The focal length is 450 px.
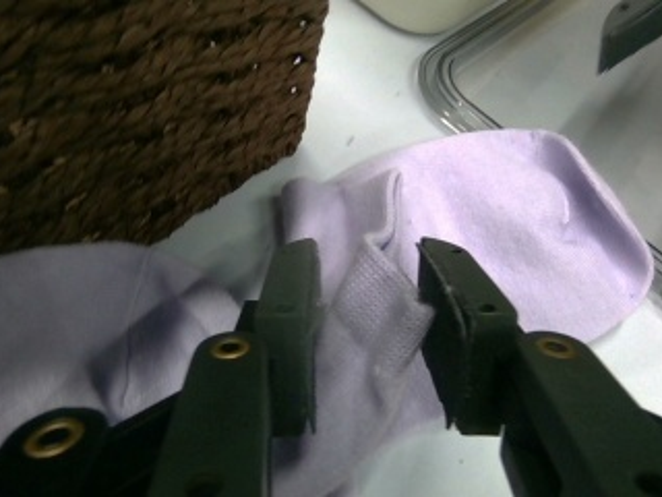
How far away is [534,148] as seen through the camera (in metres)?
0.159

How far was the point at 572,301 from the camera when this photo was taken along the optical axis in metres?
0.133

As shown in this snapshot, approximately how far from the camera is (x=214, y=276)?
0.130 m

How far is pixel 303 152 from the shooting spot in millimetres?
158

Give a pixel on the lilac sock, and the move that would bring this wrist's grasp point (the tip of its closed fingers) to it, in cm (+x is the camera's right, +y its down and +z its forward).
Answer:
(507, 239), offset (4.7, -0.9, 2.8)

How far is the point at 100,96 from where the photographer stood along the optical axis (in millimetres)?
83

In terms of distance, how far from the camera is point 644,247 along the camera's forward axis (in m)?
0.147

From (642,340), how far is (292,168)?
0.129 meters

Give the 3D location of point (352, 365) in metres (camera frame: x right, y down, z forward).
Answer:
(0.005, 0.024, 0.093)

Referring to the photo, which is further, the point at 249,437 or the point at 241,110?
the point at 241,110

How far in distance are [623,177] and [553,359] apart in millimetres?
151

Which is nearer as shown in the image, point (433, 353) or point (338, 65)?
point (433, 353)

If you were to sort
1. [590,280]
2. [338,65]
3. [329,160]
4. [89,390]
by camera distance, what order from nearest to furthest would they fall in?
[89,390]
[590,280]
[329,160]
[338,65]

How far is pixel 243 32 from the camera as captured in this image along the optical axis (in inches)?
3.90

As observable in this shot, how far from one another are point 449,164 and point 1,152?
0.398 ft

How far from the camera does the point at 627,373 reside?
14.1cm

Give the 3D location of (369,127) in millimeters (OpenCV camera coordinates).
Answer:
(15, -46, 170)
